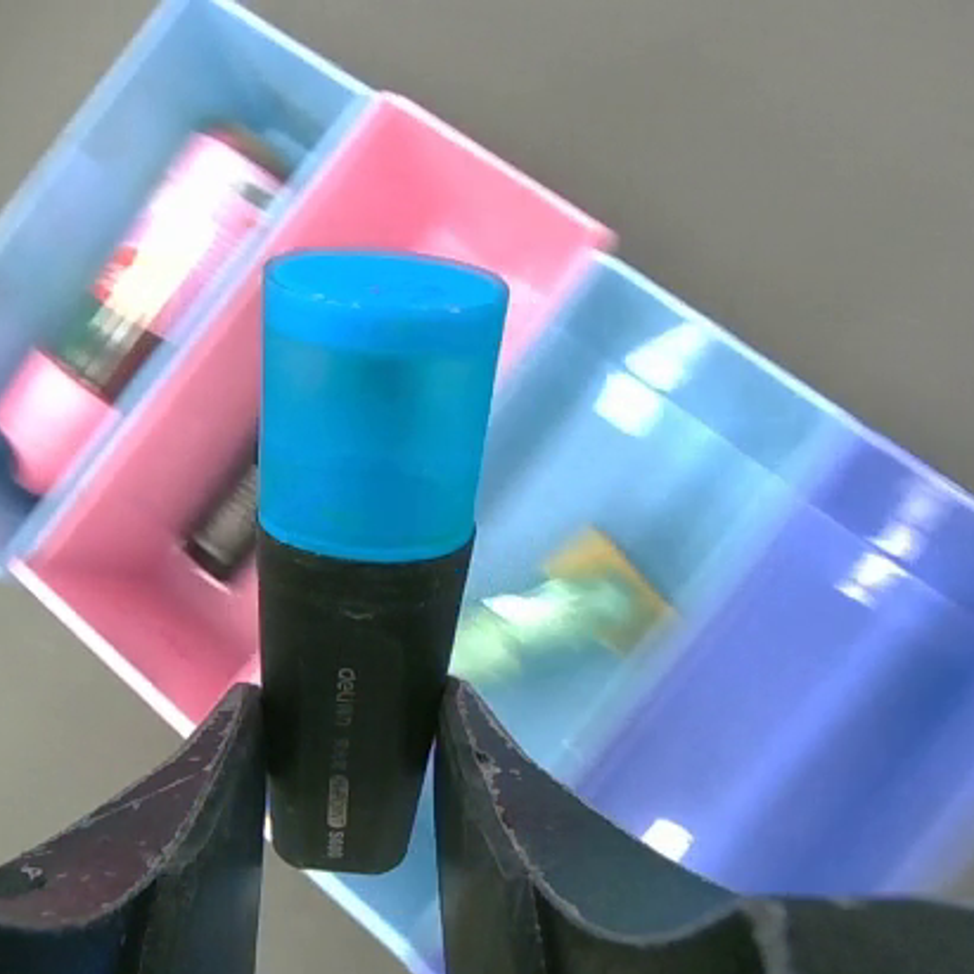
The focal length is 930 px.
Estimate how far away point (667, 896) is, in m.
0.070
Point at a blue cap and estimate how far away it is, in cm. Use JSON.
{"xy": [382, 342], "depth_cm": 9.6}
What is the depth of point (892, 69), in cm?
28.9
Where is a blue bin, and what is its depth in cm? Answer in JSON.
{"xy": [202, 60], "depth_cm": 28.3}
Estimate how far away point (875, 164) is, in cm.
28.8
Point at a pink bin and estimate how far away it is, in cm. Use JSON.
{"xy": [408, 183], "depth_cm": 28.1}
